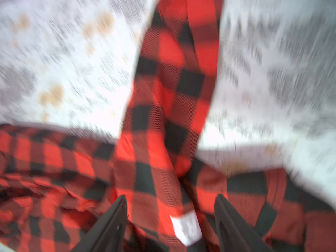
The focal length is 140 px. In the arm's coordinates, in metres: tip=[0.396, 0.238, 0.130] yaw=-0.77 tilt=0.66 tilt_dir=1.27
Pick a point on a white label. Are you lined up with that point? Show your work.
White label: pixel (186, 227)
Spot straight below the gripper: (195, 171)
Gap right in the image ≈ -0.007 m
Gap up in the image ≈ -0.055 m
Image right, in the arm's axes = (cos(yaw), sin(yaw)) = (cos(-0.77), sin(-0.77)) = (0.718, -0.696)
Image up, in the arm's axes = (-sin(yaw), cos(yaw)) = (0.696, 0.718)
Move = gap right · image right + gap up · image up = -0.007 · (0.718, -0.696) + (-0.055) · (0.696, 0.718) = (-0.043, -0.035) m
Goal = tip + move = (0.396, 0.238) + (-0.043, -0.035) = (0.353, 0.203) m
Distance to move = √((-0.043)² + (-0.035)²) = 0.055 m
Lined up (within 0.02 m)? 0.055 ≥ 0.02, so no
